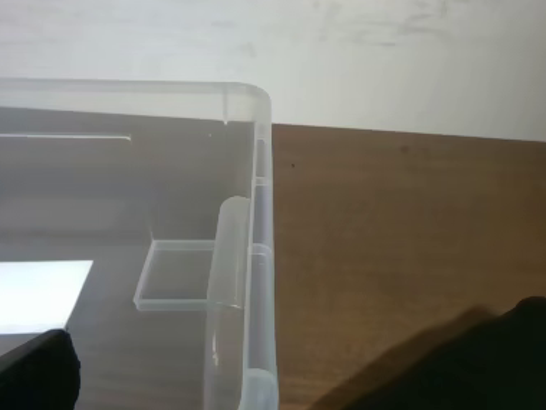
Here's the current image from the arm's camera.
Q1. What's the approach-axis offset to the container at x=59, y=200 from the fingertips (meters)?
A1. 0.254

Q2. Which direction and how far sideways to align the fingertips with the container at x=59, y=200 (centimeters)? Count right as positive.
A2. -19.0

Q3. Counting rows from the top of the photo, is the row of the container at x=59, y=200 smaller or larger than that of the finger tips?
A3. smaller

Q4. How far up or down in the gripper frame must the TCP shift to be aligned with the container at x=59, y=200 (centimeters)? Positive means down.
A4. 9.3

